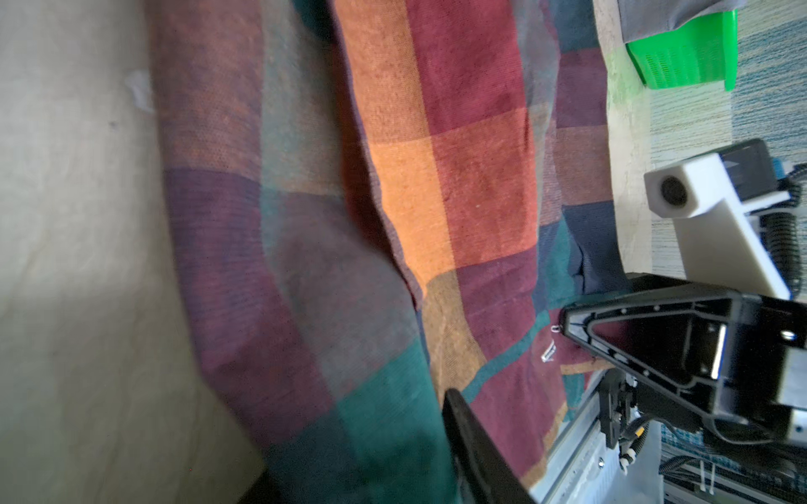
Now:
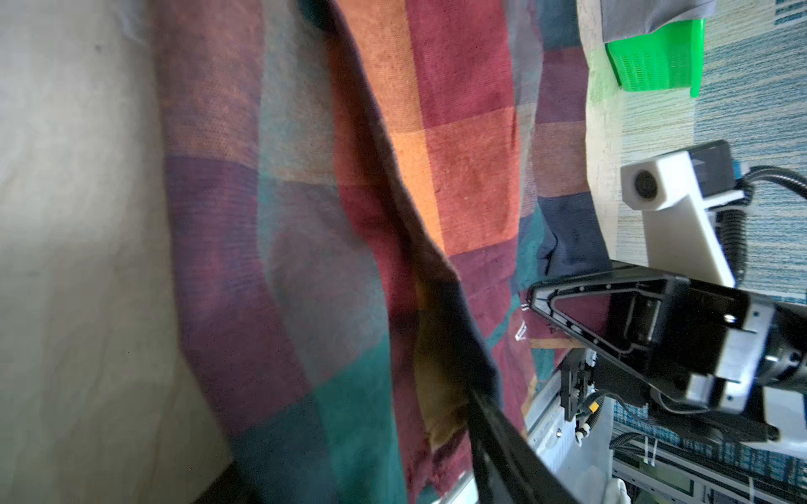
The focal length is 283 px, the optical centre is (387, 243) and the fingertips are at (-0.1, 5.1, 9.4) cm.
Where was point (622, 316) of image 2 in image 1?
[676, 342]
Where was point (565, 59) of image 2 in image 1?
[583, 61]
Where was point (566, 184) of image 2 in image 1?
[589, 191]
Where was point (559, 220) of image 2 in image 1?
[583, 230]
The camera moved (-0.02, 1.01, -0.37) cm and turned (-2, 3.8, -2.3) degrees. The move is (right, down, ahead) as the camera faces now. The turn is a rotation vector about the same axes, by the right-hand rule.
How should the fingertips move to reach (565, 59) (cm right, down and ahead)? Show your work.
In image 1: (583, 61)
Lens distortion: small
Corrected for the turn = (583, 61) rotated by (2, -3.8, 2.3) degrees = (567, 63)
Shift in y = 63 - 59 = 4 px, too small to triangulate
Depth by eye ≈ 18.3 cm
Right of the camera ≈ 11.6 cm
Down from the camera ≈ -11.2 cm
Offset = (right, down, depth) - fingertips = (11.6, -11.2, 18.3) - (-0.1, 5.1, 9.4) = (11.7, -16.3, 8.9) cm
Is that point where the fingertips would close? no
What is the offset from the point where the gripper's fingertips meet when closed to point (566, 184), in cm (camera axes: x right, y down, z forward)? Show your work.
In image 1: (589, 191)
Lens distortion: small, but non-square pixels can throw off triangulation
Depth by eye ≈ 20.0 cm
Right of the camera ≈ 12.8 cm
Down from the camera ≈ -3.9 cm
Offset = (right, down, depth) - fingertips = (12.8, -3.9, 20.0) - (-0.1, 5.1, 9.4) = (12.9, -9.0, 10.6) cm
Is that point where the fingertips would close? no
